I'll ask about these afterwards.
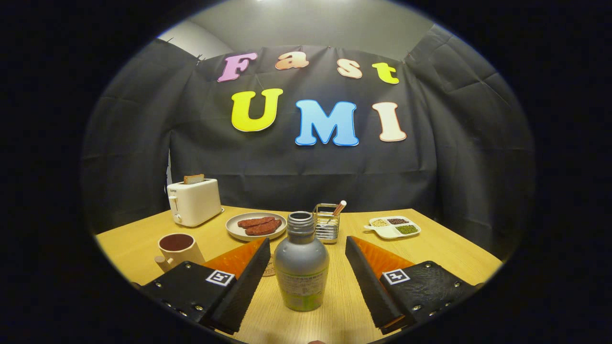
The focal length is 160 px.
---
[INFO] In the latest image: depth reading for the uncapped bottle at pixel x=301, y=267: 12.4 cm.
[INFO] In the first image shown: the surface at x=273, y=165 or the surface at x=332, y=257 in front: The surface at x=332, y=257.
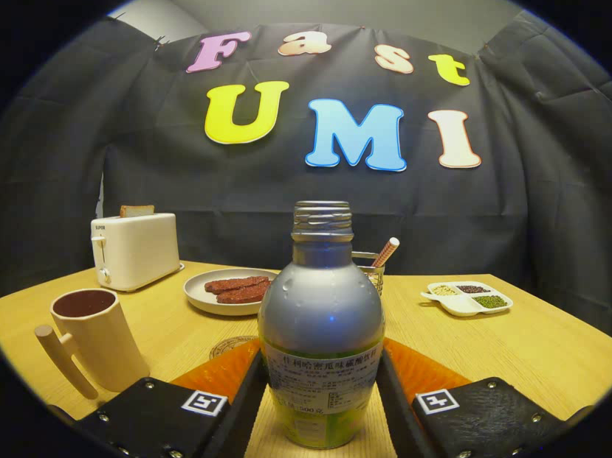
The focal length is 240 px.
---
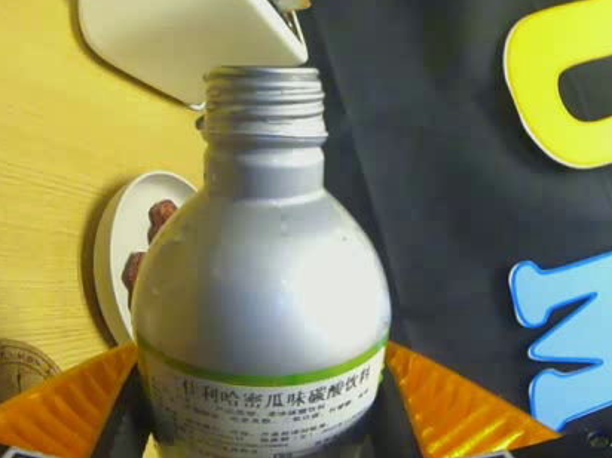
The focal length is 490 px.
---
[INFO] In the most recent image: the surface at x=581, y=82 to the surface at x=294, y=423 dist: 69.9 cm.
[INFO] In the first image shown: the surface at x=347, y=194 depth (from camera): 73.0 cm.
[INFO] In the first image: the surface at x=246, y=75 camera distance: 71.4 cm.
